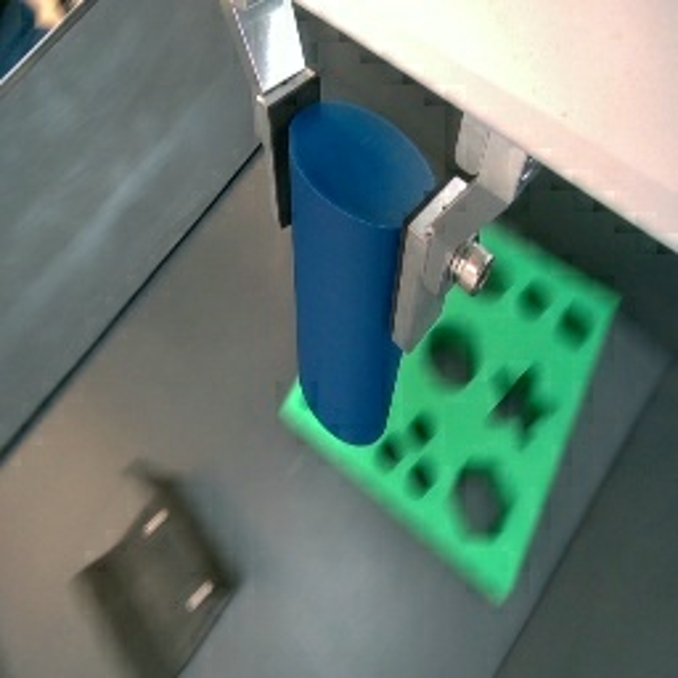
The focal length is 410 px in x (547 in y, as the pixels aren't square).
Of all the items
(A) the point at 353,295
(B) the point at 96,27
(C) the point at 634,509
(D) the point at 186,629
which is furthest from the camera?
(B) the point at 96,27

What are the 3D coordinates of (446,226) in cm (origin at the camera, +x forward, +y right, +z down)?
(10.6, 3.0, -2.2)

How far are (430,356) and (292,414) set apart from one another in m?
0.140

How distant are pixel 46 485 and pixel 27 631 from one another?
0.364ft

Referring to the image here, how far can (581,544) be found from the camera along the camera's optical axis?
0.370m

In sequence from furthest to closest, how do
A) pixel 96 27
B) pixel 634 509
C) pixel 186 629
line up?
pixel 96 27 > pixel 186 629 > pixel 634 509

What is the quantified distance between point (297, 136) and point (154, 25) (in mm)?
473

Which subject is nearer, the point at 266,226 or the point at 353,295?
the point at 353,295

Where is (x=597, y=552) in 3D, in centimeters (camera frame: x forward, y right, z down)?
(35.8, 23.2, 14.0)

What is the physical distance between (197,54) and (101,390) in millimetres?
332

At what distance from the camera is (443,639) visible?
1.221ft

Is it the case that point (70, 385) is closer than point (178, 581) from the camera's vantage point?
No

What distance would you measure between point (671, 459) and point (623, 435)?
0.042 metres

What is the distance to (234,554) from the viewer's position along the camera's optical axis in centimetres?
41.9

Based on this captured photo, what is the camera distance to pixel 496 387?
0.378 m

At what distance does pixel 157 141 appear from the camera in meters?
0.505

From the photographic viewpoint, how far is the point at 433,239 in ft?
0.351

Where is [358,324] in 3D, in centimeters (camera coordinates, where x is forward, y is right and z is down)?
(14.1, 0.9, -0.4)

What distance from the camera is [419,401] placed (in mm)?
385

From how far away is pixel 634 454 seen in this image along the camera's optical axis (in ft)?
1.252

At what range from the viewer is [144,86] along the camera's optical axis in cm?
49.3

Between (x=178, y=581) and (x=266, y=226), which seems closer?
(x=178, y=581)

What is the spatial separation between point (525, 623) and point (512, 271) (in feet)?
0.803
